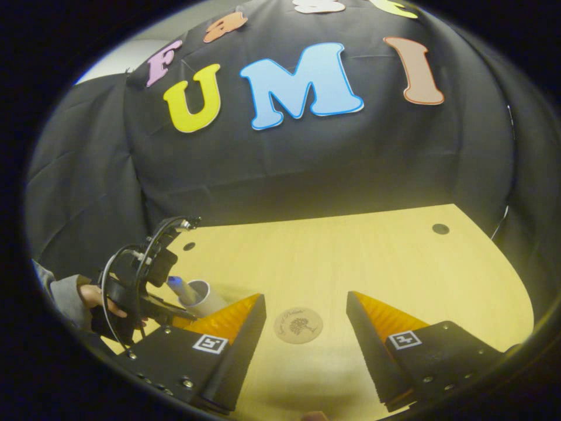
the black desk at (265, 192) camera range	can't see any black desk
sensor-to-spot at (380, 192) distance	529 mm
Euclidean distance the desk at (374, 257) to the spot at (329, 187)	289 mm
